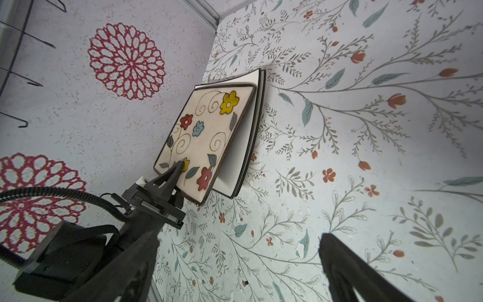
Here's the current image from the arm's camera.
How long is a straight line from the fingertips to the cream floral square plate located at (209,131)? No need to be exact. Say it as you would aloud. twenty-six centimetres
